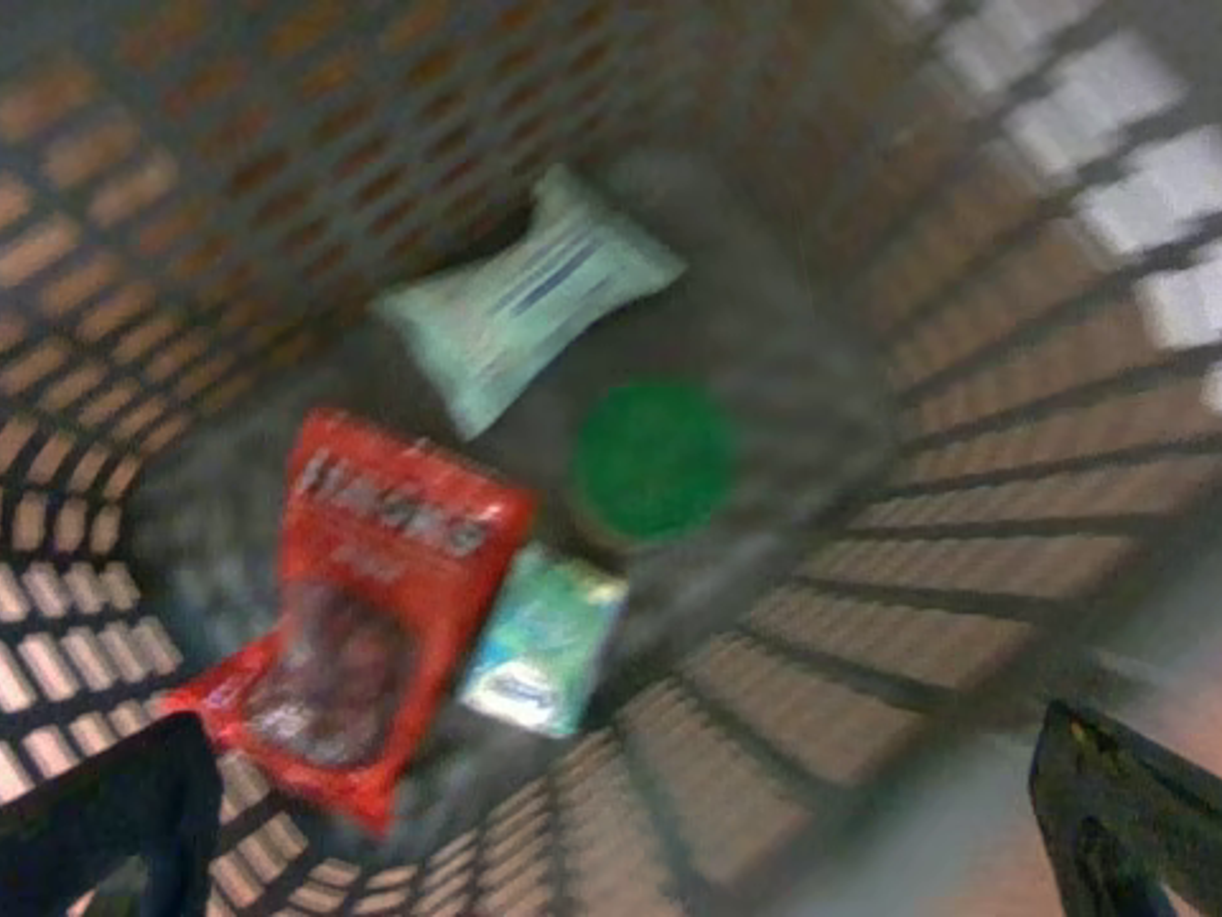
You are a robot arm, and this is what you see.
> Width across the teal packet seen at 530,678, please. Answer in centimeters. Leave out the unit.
5
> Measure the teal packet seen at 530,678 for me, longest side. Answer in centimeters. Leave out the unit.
8
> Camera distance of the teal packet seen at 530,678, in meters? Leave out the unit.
0.37
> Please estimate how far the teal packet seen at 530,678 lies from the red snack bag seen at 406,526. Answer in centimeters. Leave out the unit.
9
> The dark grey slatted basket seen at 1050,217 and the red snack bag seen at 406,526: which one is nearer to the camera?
dark grey slatted basket
